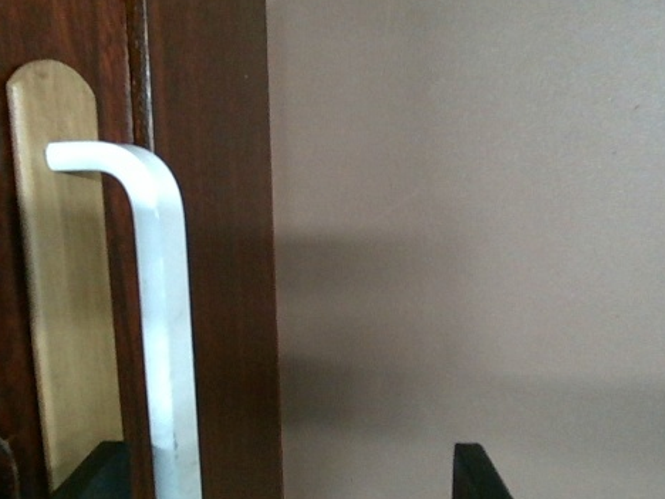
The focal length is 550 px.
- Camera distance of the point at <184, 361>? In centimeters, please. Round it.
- That's 14 cm.
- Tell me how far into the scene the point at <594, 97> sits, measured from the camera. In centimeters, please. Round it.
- Somewhere near 24 cm.
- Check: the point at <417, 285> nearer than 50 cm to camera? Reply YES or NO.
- YES
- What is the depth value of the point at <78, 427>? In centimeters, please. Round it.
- 15 cm or so.
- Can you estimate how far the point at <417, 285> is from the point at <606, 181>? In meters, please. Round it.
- Estimated: 0.10 m.
